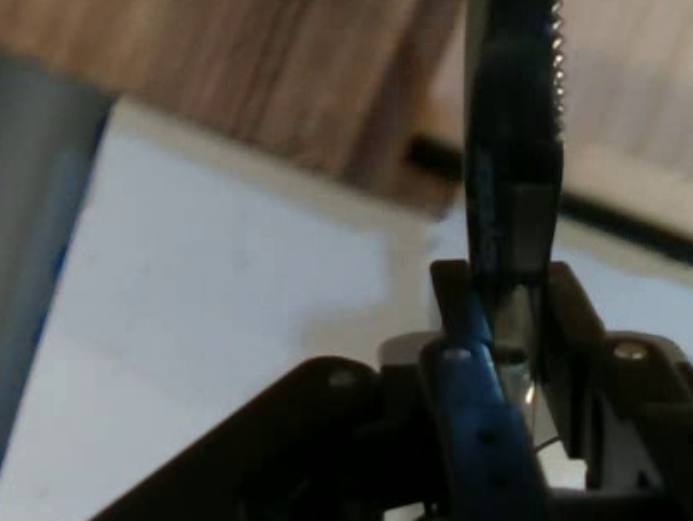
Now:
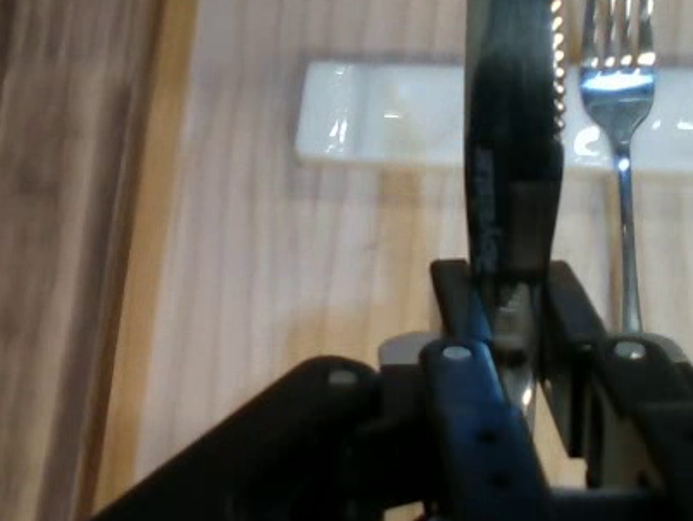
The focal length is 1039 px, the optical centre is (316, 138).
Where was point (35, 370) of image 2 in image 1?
out of view
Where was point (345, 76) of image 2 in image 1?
out of view
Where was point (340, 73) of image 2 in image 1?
out of view
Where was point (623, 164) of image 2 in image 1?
out of view
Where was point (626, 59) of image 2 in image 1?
out of view
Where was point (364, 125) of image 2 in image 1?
out of view
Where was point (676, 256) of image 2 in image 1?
out of view
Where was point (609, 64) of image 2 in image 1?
out of view
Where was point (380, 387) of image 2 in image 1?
on the gripper
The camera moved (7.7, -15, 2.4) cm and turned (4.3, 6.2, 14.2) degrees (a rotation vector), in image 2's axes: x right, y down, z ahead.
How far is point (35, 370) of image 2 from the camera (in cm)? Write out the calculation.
Same point in image 1: out of view, so can't triangulate
Depth: about 34.8 cm
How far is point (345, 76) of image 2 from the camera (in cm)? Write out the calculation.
Same point in image 1: out of view, so can't triangulate
Depth: about 43.1 cm
